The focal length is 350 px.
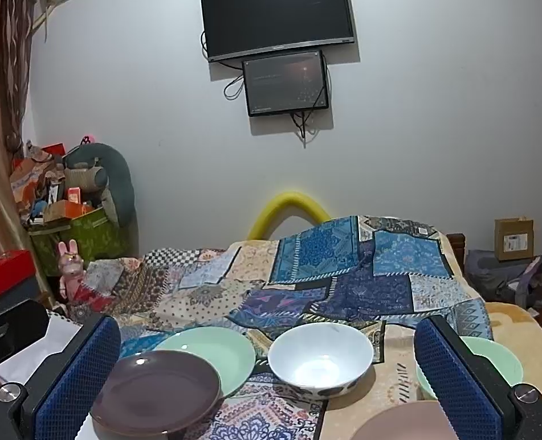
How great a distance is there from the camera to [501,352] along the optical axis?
0.378 m

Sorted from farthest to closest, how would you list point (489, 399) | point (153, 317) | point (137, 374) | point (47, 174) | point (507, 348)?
point (47, 174), point (153, 317), point (137, 374), point (507, 348), point (489, 399)

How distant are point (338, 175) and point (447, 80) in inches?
29.93

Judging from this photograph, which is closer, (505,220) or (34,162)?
(505,220)

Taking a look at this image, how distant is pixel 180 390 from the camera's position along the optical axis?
0.460m

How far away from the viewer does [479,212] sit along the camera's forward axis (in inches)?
65.28

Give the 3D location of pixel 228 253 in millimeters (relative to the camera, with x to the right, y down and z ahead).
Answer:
(-138, 107, 1134)

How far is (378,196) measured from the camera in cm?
173.7

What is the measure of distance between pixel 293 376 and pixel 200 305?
41.1 cm

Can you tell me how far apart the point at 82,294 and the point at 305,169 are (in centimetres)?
119.4

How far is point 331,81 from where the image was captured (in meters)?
1.623

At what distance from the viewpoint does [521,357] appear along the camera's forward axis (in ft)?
1.212

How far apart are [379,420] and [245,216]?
160.9 centimetres

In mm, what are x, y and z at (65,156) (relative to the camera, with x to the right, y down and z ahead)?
(-1243, -386, 1853)

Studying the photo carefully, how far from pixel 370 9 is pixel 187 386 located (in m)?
1.758

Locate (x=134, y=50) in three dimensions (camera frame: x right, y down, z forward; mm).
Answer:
(-775, -974, 1746)

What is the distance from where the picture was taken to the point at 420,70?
152.3cm

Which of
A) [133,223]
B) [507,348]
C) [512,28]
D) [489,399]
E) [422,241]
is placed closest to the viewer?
[489,399]

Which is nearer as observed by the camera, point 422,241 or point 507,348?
point 507,348

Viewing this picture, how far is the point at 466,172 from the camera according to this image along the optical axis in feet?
5.304

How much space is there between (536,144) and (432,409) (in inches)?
72.21

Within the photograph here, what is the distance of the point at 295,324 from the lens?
63.2 cm
